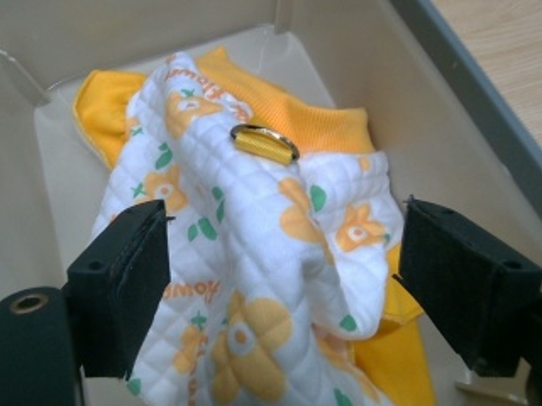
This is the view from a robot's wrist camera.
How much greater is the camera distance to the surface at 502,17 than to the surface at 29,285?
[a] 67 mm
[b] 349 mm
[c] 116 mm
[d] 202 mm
c
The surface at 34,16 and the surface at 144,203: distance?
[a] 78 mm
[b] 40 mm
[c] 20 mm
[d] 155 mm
d
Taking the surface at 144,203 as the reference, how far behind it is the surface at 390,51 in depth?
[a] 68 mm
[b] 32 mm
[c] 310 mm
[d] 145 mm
a
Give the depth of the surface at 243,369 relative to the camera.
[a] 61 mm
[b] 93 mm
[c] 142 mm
b
